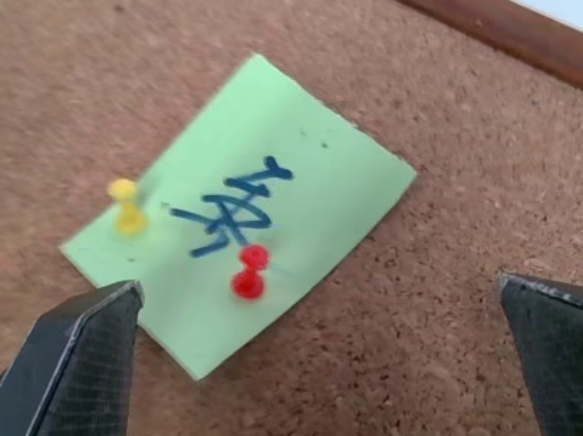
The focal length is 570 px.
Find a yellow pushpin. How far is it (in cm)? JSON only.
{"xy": [124, 191], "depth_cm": 13.3}
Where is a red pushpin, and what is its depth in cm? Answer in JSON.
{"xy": [247, 284], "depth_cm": 12.7}
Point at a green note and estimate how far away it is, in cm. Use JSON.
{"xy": [343, 184], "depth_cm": 14.1}
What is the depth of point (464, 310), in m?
0.122
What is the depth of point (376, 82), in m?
0.158
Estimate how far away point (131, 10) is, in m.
0.182
